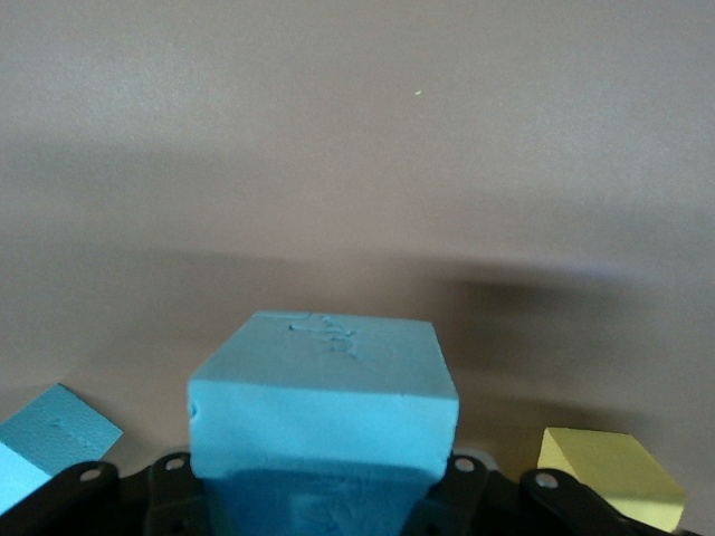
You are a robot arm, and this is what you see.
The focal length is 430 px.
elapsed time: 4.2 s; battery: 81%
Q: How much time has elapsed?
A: The elapsed time is 4.2 s.
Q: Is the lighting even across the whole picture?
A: No, some parts are brighter while others are in soft, dark shadow.
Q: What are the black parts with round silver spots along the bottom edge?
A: The gripper's fingers
Q: the depth at the surface at (530, 39)? Roughly is fine.
A: 0.24 m
Q: Looking at this photo, what's the depth of the light blue block at (325, 412)? Roughly is fine.
A: 0.10 m
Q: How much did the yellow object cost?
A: The photo doesn't show its price, so I can't tell.
